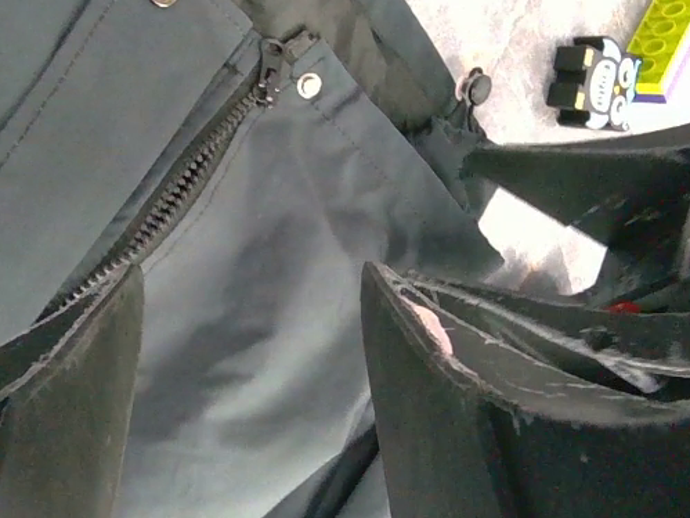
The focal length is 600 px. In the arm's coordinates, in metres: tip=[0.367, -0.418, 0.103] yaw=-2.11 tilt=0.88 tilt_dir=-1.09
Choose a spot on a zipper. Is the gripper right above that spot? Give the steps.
Zipper: pixel (176, 193)
Going straight down, the gripper lands at: (136, 224)
Error right in the picture ≈ 0.015 m
Error up in the picture ≈ 0.010 m
Picture right, in the arm's axes = (cos(yaw), sin(yaw)) = (cos(-2.11), sin(-2.11)) = (-0.513, -0.858)
Picture up, in the arm's axes = (-sin(yaw), cos(yaw)) = (0.858, -0.513)
Move = error right · picture right + error up · picture up = 0.015 · (-0.513, -0.858) + 0.010 · (0.858, -0.513) = (0.001, -0.018) m
Target = tip + move = (0.367, -0.418) + (0.001, -0.018) = (0.368, -0.436) m
Distance to move = √(0.001² + (-0.018)²) = 0.018 m
Lined up (within 0.02 m)? 0.018 < 0.02, so yes
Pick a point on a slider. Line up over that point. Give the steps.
Slider: pixel (267, 78)
Going straight down, the gripper lands at: (136, 224)
Error right in the picture ≈ 0.057 m
Error up in the picture ≈ 0.051 m
Picture right, in the arm's axes = (cos(yaw), sin(yaw)) = (cos(-2.11), sin(-2.11)) = (-0.513, -0.858)
Picture up, in the arm's axes = (-sin(yaw), cos(yaw)) = (0.858, -0.513)
Move = error right · picture right + error up · picture up = 0.057 · (-0.513, -0.858) + 0.051 · (0.858, -0.513) = (0.015, -0.075) m
Target = tip + move = (0.367, -0.418) + (0.015, -0.075) = (0.382, -0.493) m
Distance to move = √(0.015² + (-0.075)²) = 0.076 m
Lined up before the move (within 0.02 m)? 0.076 ≥ 0.02, so no
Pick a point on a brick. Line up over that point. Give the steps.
Brick: pixel (672, 13)
Going straight down, the gripper lands at: (136, 224)
Error right in the picture ≈ 0.376 m
Error up in the picture ≈ 0.099 m
Picture right, in the arm's axes = (cos(yaw), sin(yaw)) = (cos(-2.11), sin(-2.11)) = (-0.513, -0.858)
Picture up, in the arm's axes = (-sin(yaw), cos(yaw)) = (0.858, -0.513)
Move = error right · picture right + error up · picture up = 0.376 · (-0.513, -0.858) + 0.099 · (0.858, -0.513) = (-0.108, -0.373) m
Target = tip + move = (0.367, -0.418) + (-0.108, -0.373) = (0.259, -0.791) m
Distance to move = √((-0.108)² + (-0.373)²) = 0.388 m
Lined up before the move (within 0.02 m)? 0.388 ≥ 0.02, so no
